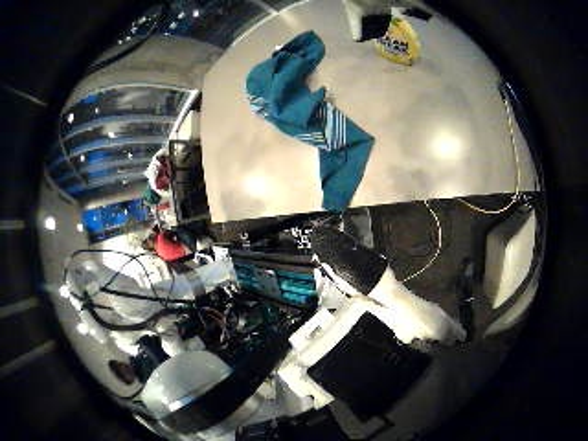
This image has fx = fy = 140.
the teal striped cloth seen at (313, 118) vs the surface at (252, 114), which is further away surface at (252, 114)
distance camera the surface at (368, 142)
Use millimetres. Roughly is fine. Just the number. 225
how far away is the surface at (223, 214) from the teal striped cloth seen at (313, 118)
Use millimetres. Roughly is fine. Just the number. 492
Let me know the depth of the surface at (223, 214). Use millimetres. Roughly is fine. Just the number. 550
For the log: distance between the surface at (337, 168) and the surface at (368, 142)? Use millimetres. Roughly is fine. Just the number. 81
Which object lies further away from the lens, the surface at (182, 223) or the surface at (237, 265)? surface at (182, 223)
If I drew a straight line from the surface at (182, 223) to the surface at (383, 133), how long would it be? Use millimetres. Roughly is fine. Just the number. 1600
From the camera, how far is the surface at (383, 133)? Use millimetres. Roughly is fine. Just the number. 214
